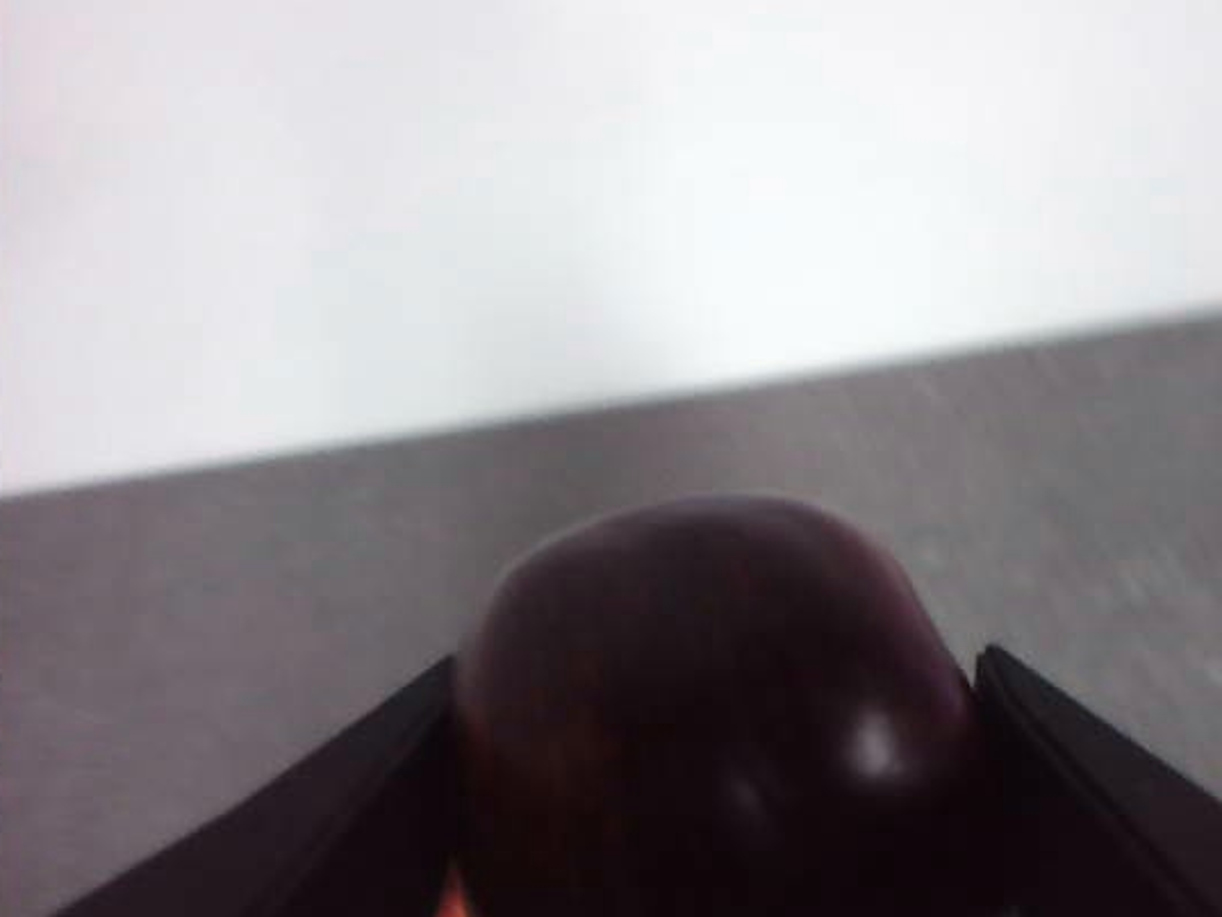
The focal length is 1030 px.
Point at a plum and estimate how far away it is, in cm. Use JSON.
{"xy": [724, 740], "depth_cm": 8.7}
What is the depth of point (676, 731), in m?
0.088
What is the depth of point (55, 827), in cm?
52.2
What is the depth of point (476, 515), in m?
0.664
